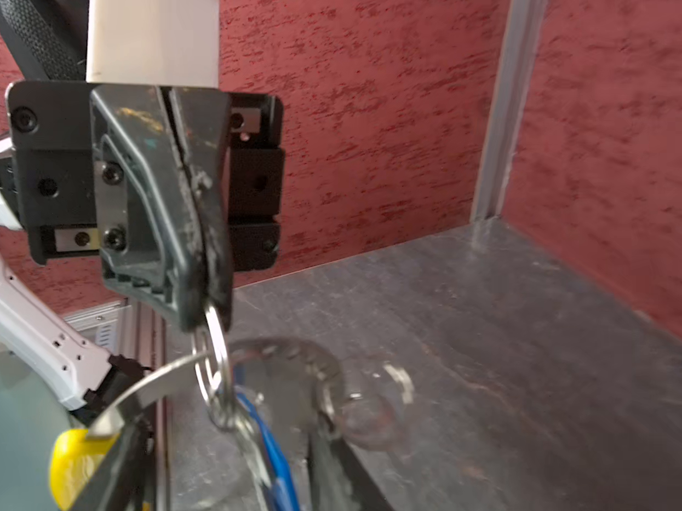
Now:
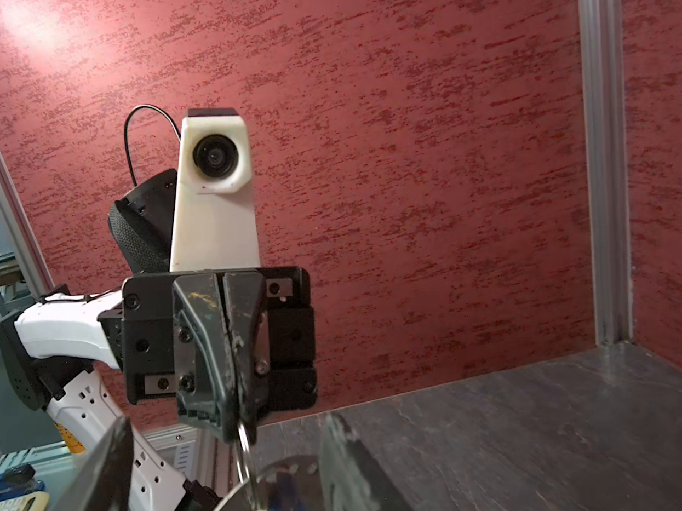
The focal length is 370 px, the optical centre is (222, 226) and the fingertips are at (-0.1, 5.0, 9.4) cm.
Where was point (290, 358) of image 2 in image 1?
[249, 212]
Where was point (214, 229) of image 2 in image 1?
[155, 18]
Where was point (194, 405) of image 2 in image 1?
[126, 269]
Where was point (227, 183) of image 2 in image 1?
out of view
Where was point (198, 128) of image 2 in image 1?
out of view
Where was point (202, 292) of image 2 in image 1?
[139, 108]
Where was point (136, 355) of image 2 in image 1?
[39, 201]
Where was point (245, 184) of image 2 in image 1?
out of view
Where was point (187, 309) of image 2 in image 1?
[115, 133]
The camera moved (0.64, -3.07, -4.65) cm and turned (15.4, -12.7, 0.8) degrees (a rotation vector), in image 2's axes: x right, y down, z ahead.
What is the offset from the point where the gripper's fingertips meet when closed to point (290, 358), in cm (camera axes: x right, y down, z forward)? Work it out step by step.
Match in image 1: (249, 212)
Lens distortion: small, but non-square pixels can throw off triangulation
Estimated depth ~ 19.6 cm
Right of the camera ~ 3.6 cm
Down from the camera ~ 6.6 cm
Offset = (right, down, depth) - fingertips = (3.6, 6.6, 19.6) - (-0.1, 5.0, 9.4) = (3.7, 1.6, 10.2) cm
Between the fingers? no
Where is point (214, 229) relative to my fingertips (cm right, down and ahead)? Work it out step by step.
Match in image 1: (155, 18)
Lens distortion: small, but non-square pixels can throw off triangulation
Estimated depth ~ 19.7 cm
Right of the camera = (x - centre x) * depth / focal length = (214 - 222) * 19.7 / 370 = -0.4 cm
Down from the camera = (y - centre y) * depth / focal length = (229 - 226) * 19.7 / 370 = 0.2 cm
Offset = (right, down, depth) - fingertips = (-0.4, 0.2, 19.7) - (-0.1, 5.0, 9.4) = (-0.3, -4.8, 10.3) cm
Between the fingers? no
